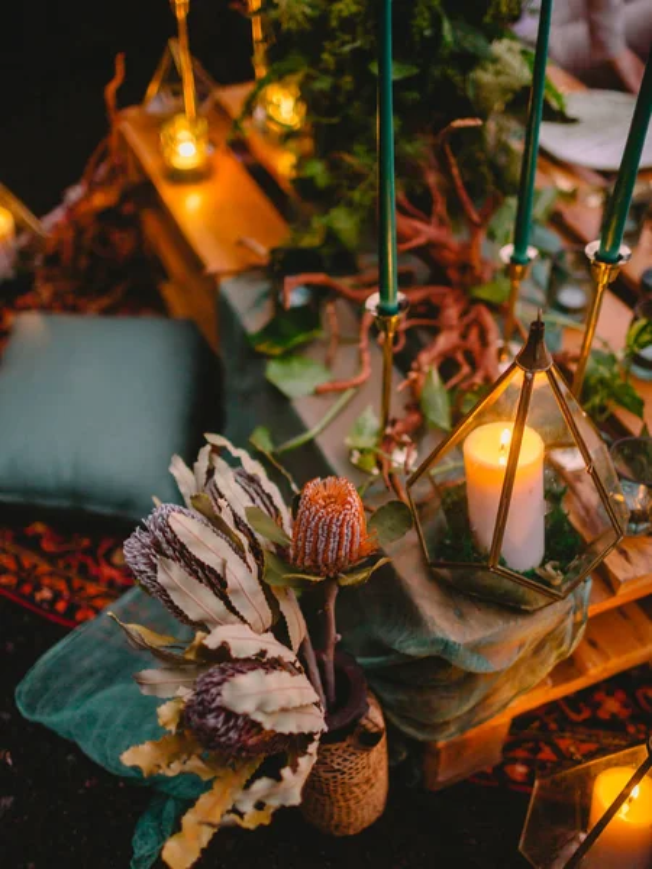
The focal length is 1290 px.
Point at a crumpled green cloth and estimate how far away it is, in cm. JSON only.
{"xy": [112, 710], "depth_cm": 122.3}
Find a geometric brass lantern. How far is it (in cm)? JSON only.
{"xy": [520, 490], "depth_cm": 102.5}
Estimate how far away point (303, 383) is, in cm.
134.2
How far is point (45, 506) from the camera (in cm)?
145.3
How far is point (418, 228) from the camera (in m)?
1.350
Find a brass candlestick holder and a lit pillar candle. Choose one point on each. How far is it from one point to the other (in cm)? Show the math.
Brass candlestick holder: at (593, 316), depth ~ 107.4 cm
Lit pillar candle: at (522, 494), depth ~ 102.8 cm
Offset in the image plane ~ 16.1 cm
Depth offset = 107.4 - 102.8 = 4.6 cm
Distance = sqrt(offset in the image plane**2 + depth offset**2) = sqrt(16.1**2 + 4.6**2) = 16.7 cm
